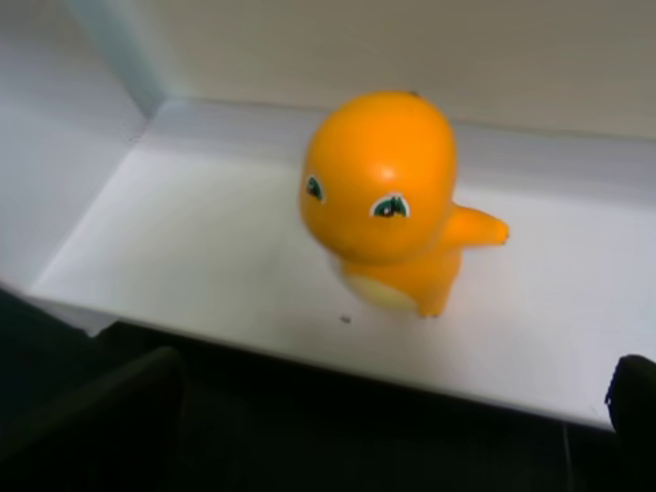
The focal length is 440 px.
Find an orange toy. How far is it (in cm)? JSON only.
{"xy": [383, 216], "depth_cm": 15.5}
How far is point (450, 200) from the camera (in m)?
0.175
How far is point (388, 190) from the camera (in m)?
0.151
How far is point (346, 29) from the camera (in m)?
0.278
